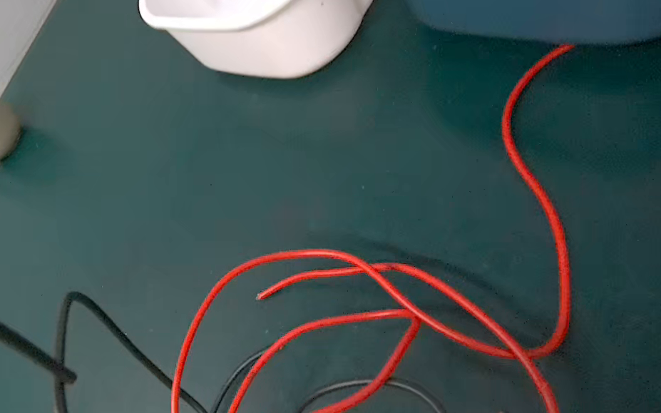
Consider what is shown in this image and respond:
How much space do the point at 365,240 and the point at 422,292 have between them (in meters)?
0.039

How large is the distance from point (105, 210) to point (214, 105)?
117 millimetres

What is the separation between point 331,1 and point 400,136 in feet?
0.265

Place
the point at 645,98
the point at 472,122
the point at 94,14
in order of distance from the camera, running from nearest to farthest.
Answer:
1. the point at 645,98
2. the point at 472,122
3. the point at 94,14

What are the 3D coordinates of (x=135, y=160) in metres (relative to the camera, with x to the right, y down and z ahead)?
(-0.158, -0.036, 0.369)

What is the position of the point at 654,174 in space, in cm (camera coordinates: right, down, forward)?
(12.0, -1.0, 21.2)

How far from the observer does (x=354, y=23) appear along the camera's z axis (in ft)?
0.992

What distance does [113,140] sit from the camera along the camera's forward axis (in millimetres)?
394

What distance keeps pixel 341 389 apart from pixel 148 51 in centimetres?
34.6

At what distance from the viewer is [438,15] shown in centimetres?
26.3

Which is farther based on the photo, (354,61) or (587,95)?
(354,61)

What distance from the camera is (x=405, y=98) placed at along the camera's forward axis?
279mm

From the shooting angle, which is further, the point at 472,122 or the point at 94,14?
the point at 94,14

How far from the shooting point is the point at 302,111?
0.309 m

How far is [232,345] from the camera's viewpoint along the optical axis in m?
0.254

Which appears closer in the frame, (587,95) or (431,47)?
(587,95)

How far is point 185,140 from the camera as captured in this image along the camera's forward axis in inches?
13.76

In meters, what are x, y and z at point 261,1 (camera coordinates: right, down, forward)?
(-0.056, -0.148, 0.378)

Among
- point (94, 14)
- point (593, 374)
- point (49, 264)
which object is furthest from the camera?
point (94, 14)

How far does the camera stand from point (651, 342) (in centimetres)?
18.7

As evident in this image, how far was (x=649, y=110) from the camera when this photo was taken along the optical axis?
0.734 feet

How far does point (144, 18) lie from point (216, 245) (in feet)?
0.512

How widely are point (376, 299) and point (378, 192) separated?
54mm
